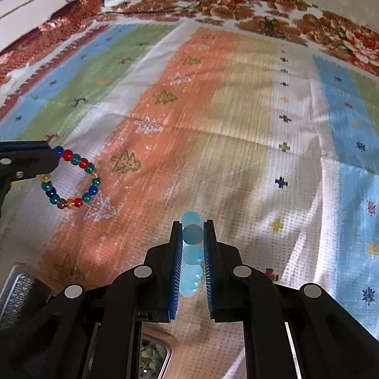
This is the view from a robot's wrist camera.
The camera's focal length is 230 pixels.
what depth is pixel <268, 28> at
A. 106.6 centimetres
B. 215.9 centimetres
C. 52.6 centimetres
C
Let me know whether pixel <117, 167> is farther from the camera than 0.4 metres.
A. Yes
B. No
B
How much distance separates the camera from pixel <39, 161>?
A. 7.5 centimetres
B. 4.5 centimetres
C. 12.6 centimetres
C
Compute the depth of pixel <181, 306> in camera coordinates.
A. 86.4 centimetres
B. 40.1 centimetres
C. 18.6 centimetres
C
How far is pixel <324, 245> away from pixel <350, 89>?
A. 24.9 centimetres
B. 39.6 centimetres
B
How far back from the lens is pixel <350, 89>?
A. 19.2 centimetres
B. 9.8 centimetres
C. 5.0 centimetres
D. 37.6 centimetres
D
